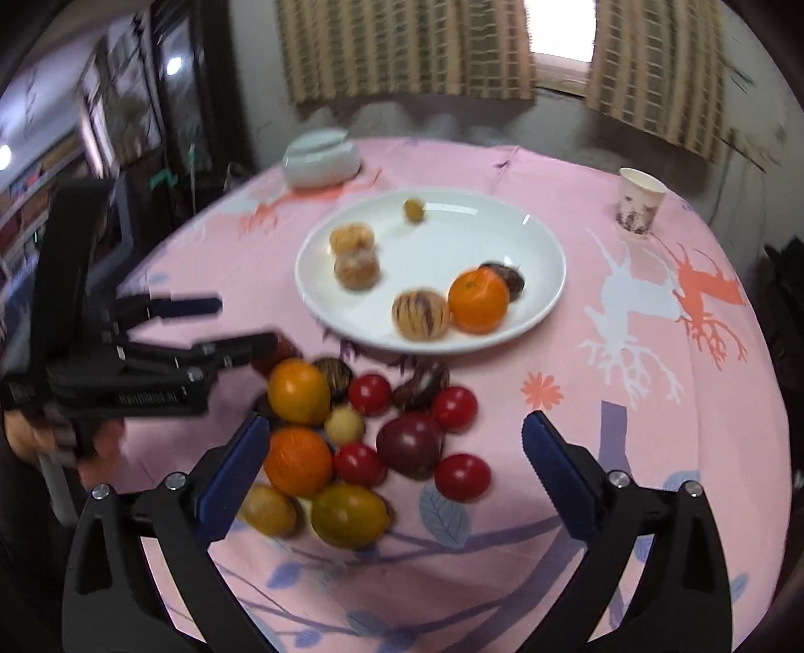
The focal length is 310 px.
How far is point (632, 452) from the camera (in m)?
0.16
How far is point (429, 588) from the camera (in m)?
0.13
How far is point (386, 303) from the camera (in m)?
0.27
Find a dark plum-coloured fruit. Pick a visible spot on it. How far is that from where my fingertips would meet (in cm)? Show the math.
Where the fingertips would meet: pixel (400, 413), depth ≈ 12.9 cm
Dark plum-coloured fruit: pixel (411, 443), depth ≈ 16.0 cm
Forward = object depth - fingertip depth = 16.0 - 12.9 = 3.1 cm
Right of the fingertips ≈ 0.6 cm
Down from the fingertips ≈ 2.6 cm
Total distance = √(forward² + right² + down²) = √(3.1² + 0.6² + 2.6²) = 4.1 cm
